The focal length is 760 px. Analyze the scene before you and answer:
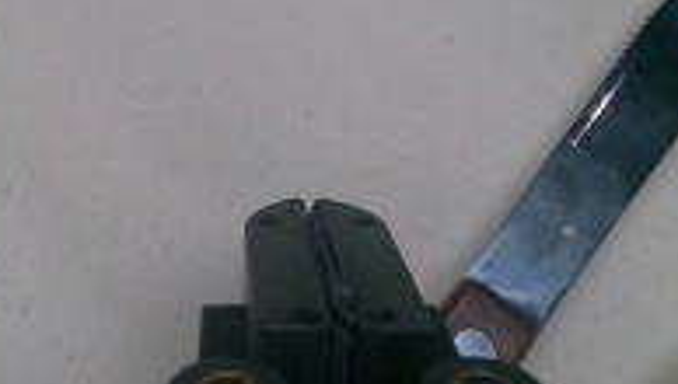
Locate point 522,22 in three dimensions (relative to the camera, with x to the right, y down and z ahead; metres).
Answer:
(0.033, -0.031, 0.146)

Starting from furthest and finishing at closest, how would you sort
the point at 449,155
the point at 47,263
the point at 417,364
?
the point at 449,155 → the point at 47,263 → the point at 417,364

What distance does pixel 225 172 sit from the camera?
4.78 inches

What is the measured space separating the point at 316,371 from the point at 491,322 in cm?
4.2

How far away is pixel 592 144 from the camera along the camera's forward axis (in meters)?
0.132

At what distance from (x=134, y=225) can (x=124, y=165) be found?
1.1 centimetres

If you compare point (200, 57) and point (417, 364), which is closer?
point (417, 364)

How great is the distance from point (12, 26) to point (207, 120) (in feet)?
0.129

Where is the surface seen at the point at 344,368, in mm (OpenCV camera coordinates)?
(0, 17, 74)

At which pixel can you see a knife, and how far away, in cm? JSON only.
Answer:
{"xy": [627, 137], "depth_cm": 13.4}

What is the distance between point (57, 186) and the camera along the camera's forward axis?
0.115 meters

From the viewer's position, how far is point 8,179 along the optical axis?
0.114m

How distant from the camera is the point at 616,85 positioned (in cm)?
14.0

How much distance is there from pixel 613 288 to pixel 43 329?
86 millimetres

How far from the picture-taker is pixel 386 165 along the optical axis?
0.417 feet

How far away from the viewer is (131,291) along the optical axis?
0.109 m

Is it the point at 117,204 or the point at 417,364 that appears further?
the point at 117,204

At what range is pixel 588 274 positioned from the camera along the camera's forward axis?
12.4 centimetres
